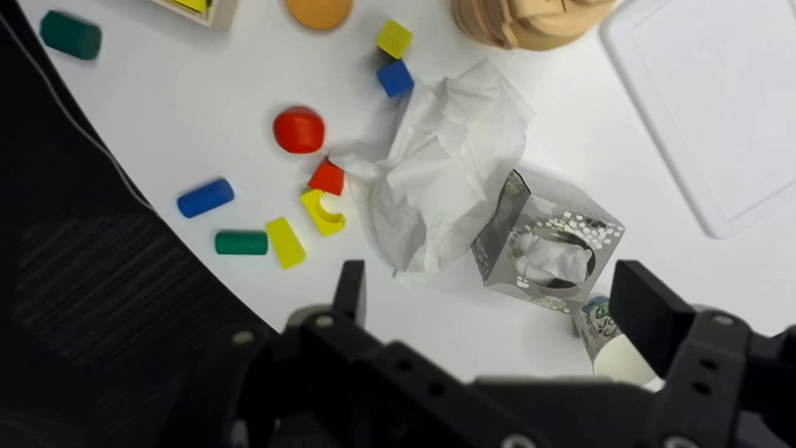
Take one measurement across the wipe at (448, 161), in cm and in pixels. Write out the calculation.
Physical span ≈ 23.9 cm
Edge pixels: (373, 224), (522, 99)
Apparent span = sqrt((522 - 373)^2 + (224 - 99)^2) = 194 px
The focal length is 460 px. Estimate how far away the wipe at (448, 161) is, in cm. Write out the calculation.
Distance from the camera = focal length * physical span / apparent span = 460 * 23.9 / 194 = 56.7 cm
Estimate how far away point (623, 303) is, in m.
0.15
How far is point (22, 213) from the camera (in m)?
1.39
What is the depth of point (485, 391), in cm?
9.4
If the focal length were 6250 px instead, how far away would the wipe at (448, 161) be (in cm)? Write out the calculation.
Distance from the camera = focal length * physical span / apparent span = 6250 * 23.9 / 194 = 770.0 cm
